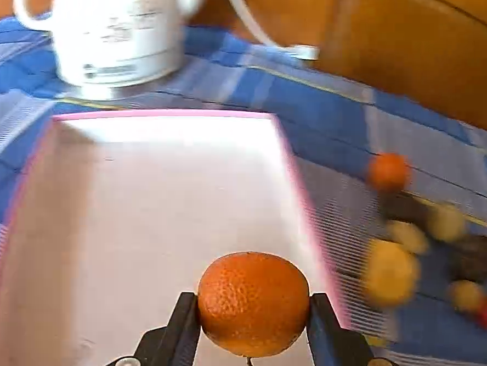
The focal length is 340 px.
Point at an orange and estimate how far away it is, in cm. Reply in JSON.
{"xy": [253, 297], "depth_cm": 10.0}
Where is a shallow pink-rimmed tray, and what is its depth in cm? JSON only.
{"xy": [124, 208], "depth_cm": 22.7}
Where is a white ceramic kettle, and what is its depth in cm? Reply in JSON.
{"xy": [122, 1], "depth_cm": 25.1}
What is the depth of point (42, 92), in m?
0.309
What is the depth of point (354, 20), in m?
0.406
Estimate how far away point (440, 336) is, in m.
0.208
